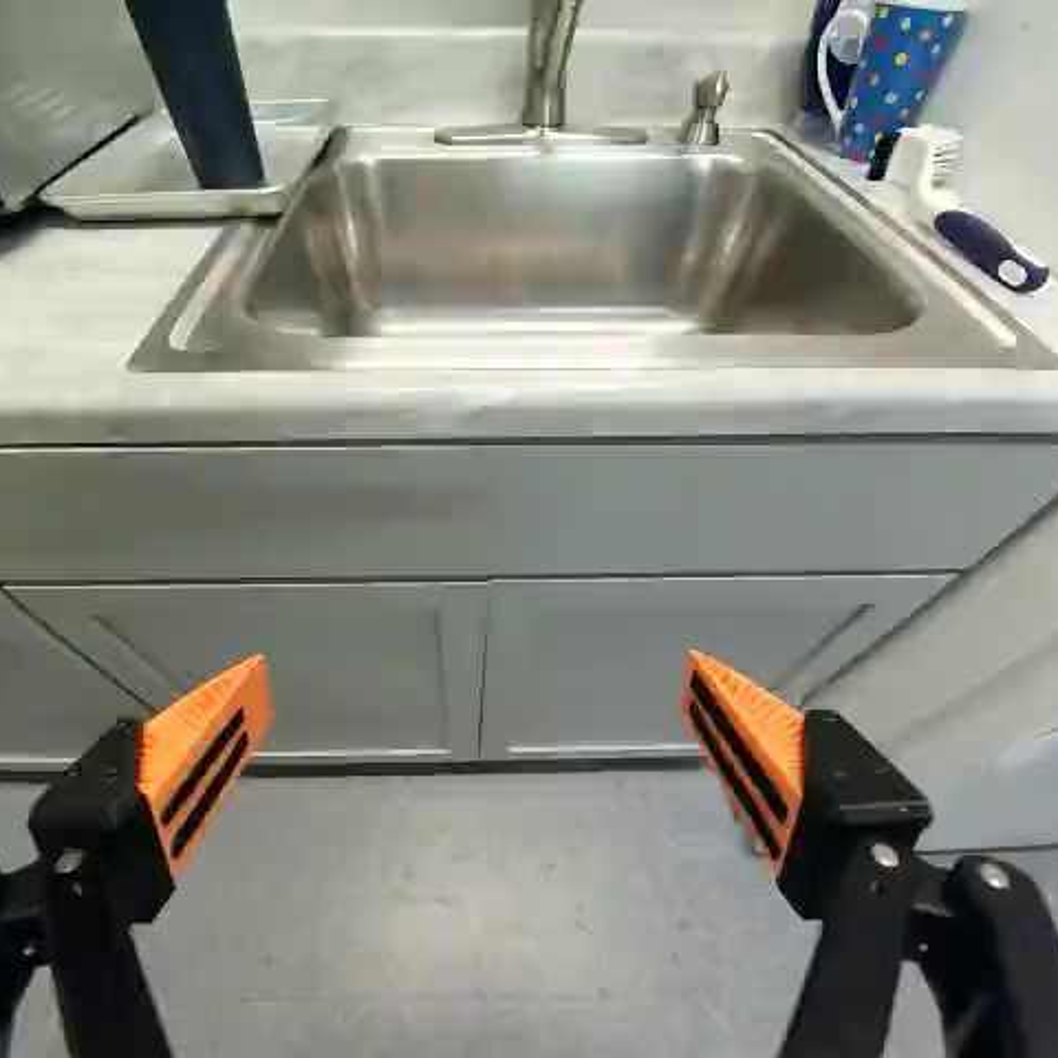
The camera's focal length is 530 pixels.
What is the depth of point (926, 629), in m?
0.554
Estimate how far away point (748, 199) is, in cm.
62.8
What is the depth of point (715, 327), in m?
0.700
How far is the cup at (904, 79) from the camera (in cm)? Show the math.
True size ≈ 7.6 cm
Opposite edges: (860, 61), (929, 89)
Apparent size = √((929 − 860)² + (89 − 61)²) = 74 px
Distance from the camera = focal length × true size ÷ apparent size = 530 × 7.6 ÷ 74 = 54.4 cm
